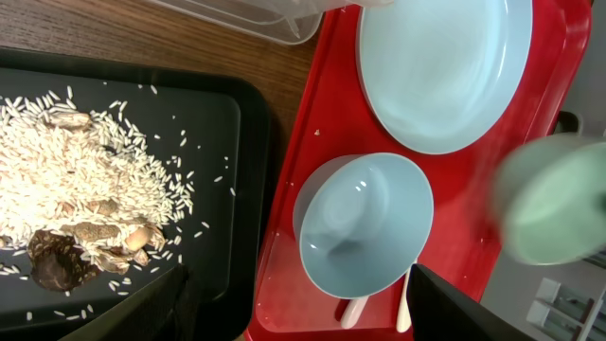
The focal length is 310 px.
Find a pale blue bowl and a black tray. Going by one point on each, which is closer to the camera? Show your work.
Pale blue bowl: pixel (363, 223), depth ≈ 28.2 cm
Black tray: pixel (218, 105), depth ≈ 21.2 cm
Depths: 21.2 < 28.2
Answer: black tray
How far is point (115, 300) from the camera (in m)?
0.220
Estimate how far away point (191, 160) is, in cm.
21.5
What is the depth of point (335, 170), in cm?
22.9
